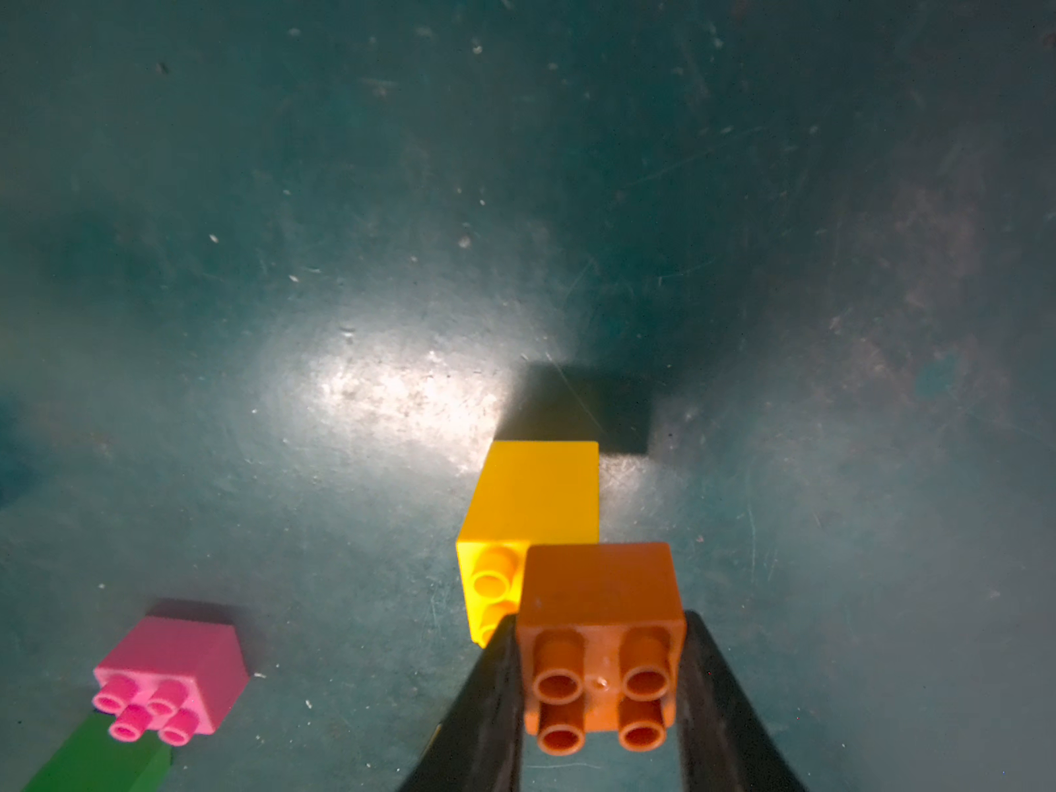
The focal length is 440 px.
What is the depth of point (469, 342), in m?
0.120
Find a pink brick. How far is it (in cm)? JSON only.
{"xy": [171, 678], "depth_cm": 14.9}
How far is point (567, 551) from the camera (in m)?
0.090
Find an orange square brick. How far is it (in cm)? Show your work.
Location: (602, 608)
Edge pixels: (520, 651), (682, 647)
Size in the image = √((682 - 520)² + (651 - 647)²) = 162 px
Real size ≈ 2.9 cm
Depth = focal length × real size / size in the image = 440 × 2.9 / 162 = 7.9 cm
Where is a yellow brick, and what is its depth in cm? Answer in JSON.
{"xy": [536, 499], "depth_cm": 10.7}
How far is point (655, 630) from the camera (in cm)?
7.8
